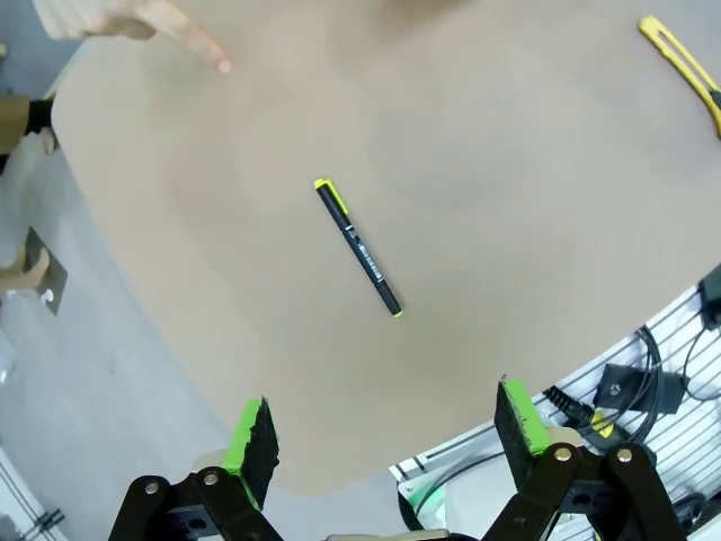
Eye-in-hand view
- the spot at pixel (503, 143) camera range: 308 millimetres
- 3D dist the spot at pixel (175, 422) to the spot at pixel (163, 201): 1511 millimetres
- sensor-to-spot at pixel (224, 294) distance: 386 millimetres
